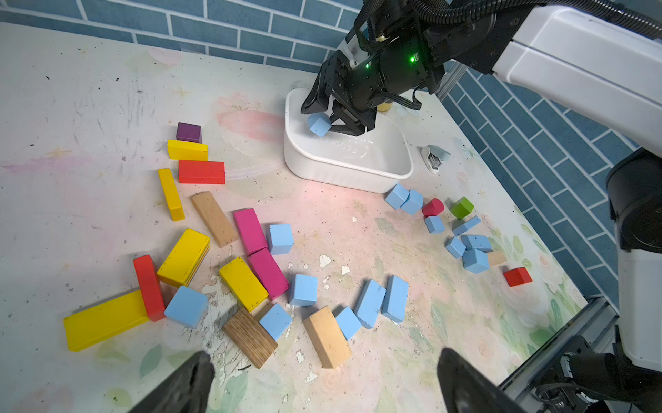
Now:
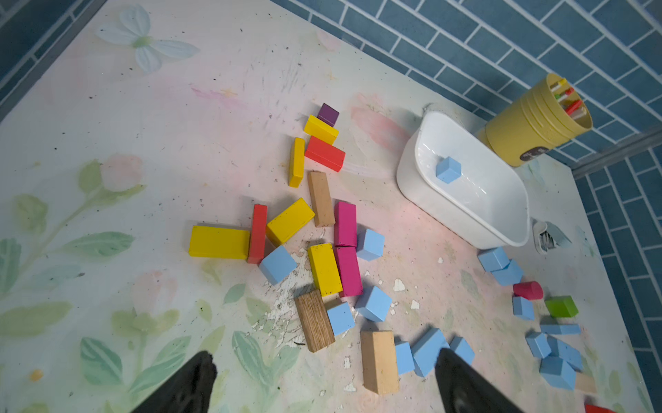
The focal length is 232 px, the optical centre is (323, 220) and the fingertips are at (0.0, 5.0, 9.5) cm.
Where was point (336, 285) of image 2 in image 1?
[260, 293]
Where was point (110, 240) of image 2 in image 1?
out of view
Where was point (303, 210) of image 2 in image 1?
[195, 239]
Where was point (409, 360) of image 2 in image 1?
[354, 321]
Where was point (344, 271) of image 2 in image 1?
[264, 275]
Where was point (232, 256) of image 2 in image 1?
[131, 325]
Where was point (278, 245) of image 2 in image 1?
[179, 287]
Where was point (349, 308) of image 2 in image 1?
[282, 306]
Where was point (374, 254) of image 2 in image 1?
[287, 245]
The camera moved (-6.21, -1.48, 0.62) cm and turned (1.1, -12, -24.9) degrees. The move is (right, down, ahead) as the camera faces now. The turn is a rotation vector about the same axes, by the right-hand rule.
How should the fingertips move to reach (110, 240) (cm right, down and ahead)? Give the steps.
In image 1: out of view, so can't triangulate
Depth ≈ 22.9 cm
Right of the camera ≈ -21.1 cm
Down from the camera ≈ 1.8 cm
From the fingertips = (right, down, depth) - fingertips = (-21.1, 1.8, 22.9) - (0.0, 5.0, 9.5) = (-21.1, -3.2, 13.4) cm
Between the fingers? no
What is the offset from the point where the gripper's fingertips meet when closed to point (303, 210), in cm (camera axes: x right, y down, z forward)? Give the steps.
In image 1: (195, 239)
Lens distortion: small
Without the rotation = (195, 239) rotated by (-1.1, 12, 24.9) degrees = (254, 200)
Disparity in x = 254 - 303 = -49 px
Pixels from centre = 254 - 323 = -69 px
Depth = (focal length × move right - pixels from centre × move ahead) / disparity = (232 × (-6.21) - (-69) × 0.62) / (-49) = (-1440.72 - (-42.78)) / (-49) = -1397.94 / (-49) = 28.5 cm
Right of the camera = (x - centre x) × depth / focal length = (303 - 323) × 28.5 / 232 = -2.5 cm
Down from the camera = (y - centre y) × depth / focal length = (210 - 220) × 28.5 / 232 = -1.2 cm
From the fingertips = (right, down, depth) - fingertips = (-2.5, -1.2, 28.5) - (0.0, 5.0, 9.5) = (-2.5, -6.2, 19.0) cm
Between the fingers? no
